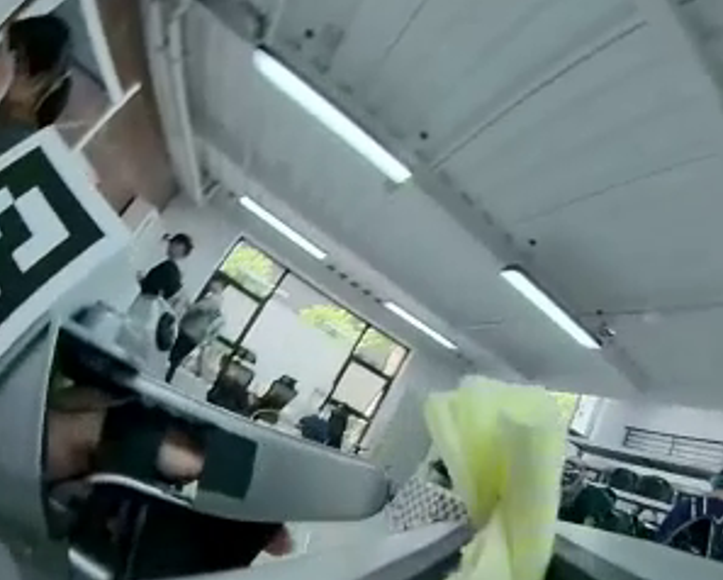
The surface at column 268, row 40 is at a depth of 2.01 m.
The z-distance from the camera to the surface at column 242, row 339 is 5.67 m.
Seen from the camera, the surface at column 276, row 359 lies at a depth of 5.72 m.
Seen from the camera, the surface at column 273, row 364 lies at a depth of 5.70 m.
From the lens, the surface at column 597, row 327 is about 2.92 m away.
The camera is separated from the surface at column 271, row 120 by 3.45 m.
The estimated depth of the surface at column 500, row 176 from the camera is 2.33 m.
